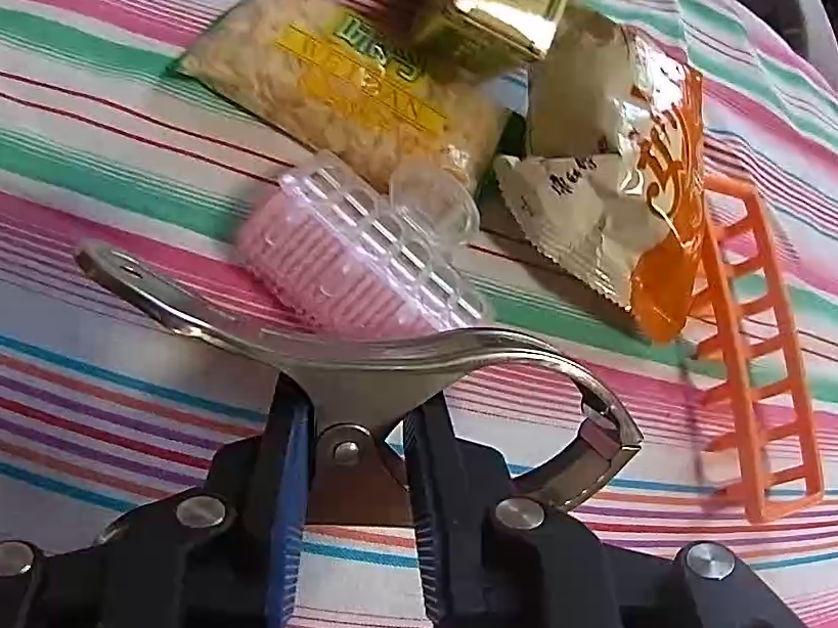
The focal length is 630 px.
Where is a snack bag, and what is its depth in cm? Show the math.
Location: (348, 93)
Opposite edges: (224, 15), (485, 171)
Size in pixels = sqrt((485 - 224)^2 + (171 - 15)^2) = 304 px
Real size ≈ 9.8 cm
Distance = focal length * real size / size in pixels = 630 * 9.8 / 304 = 20.3 cm
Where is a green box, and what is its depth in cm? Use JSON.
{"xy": [501, 1], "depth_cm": 16.8}
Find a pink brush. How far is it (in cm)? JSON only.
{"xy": [348, 267], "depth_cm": 15.8}
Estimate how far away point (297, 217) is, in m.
0.159
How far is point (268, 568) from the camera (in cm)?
7.0
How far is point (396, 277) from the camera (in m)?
0.157
